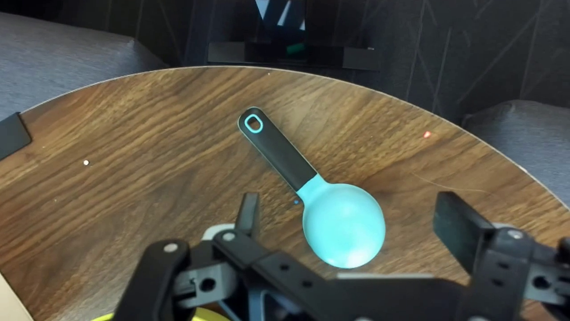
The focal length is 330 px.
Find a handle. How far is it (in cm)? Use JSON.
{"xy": [290, 163], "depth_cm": 25.2}
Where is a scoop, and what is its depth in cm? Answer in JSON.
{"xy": [343, 217], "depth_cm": 22.7}
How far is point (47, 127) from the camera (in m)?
0.275
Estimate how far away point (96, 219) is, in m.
0.276
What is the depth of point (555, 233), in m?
0.246
